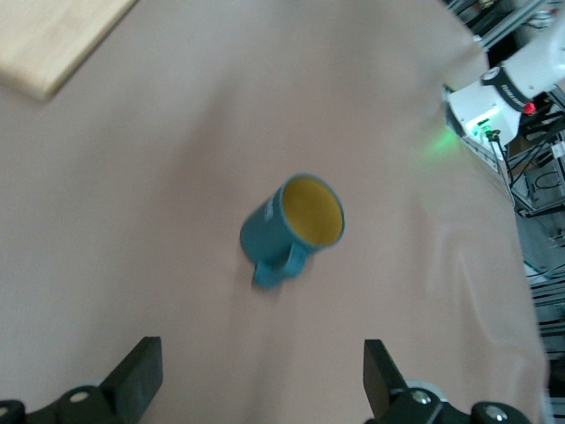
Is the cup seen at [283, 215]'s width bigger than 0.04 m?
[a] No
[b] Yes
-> [b]
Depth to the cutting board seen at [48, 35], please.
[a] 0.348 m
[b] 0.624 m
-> [a]
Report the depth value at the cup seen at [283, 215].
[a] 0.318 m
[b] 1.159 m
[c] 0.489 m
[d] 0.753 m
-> [a]
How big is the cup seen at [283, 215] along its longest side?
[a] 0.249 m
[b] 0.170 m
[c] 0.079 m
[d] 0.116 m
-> [d]
